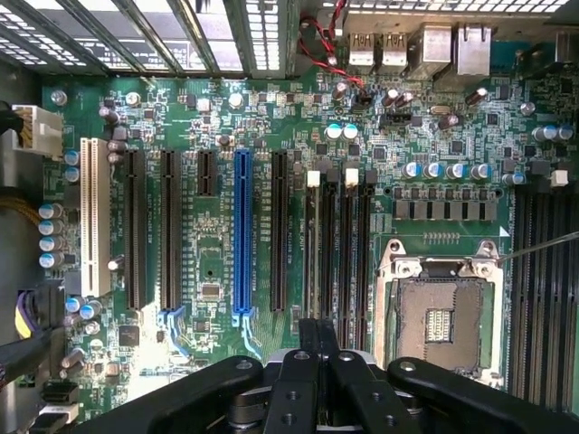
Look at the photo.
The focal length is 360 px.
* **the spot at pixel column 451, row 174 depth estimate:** 0.20 m
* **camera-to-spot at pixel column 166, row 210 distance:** 0.20 m
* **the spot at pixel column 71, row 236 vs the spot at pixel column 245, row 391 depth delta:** 0.11 m
